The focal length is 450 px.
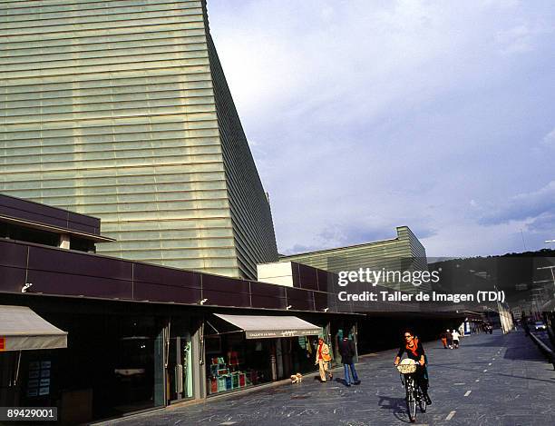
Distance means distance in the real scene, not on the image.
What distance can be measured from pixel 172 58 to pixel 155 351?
1843 inches

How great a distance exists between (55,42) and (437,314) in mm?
59488

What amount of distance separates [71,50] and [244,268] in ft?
115

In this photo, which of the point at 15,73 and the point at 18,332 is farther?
the point at 15,73

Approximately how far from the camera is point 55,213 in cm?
2697

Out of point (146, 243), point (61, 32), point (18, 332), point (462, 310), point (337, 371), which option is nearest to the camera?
point (18, 332)

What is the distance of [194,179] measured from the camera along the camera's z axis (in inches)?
1918

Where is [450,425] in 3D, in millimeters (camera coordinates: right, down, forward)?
(3219, 3954, 8414)

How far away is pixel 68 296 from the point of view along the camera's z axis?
11.7 meters

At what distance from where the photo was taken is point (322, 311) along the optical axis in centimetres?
2605

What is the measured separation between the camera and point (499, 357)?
972 inches

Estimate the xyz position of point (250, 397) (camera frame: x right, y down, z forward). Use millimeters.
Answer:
(-916, 6305, 15469)

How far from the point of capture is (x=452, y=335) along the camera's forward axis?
117 feet

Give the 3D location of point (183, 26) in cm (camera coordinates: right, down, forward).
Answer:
(-1168, -2314, 5622)

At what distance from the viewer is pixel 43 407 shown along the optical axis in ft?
36.4

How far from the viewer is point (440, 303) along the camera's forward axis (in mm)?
64438

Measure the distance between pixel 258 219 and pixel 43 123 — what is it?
3501 centimetres

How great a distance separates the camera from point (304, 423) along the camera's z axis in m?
9.68

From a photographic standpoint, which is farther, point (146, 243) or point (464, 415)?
point (146, 243)

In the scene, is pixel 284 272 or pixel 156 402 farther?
pixel 284 272

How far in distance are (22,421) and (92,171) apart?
43.6m

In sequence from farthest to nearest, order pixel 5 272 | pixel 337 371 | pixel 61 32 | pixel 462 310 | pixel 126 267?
1. pixel 462 310
2. pixel 61 32
3. pixel 337 371
4. pixel 126 267
5. pixel 5 272

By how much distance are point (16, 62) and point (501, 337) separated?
6934 cm
